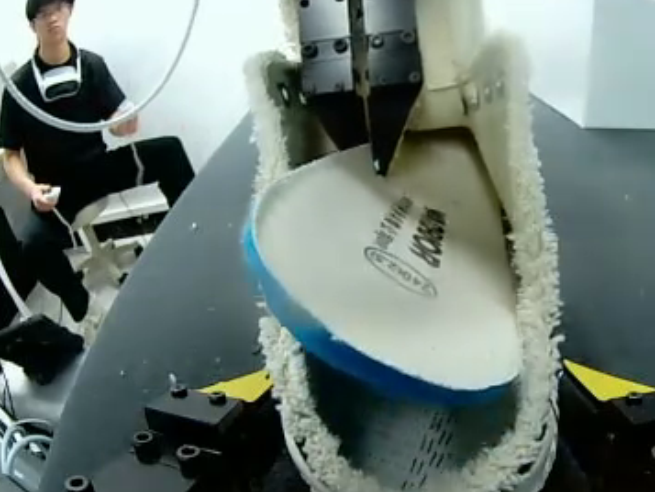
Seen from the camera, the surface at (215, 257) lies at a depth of 21.3 cm.
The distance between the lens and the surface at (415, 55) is 13.0 cm.
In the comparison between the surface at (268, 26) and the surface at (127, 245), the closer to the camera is the surface at (268, 26).
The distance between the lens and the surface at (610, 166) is 22.8 cm.
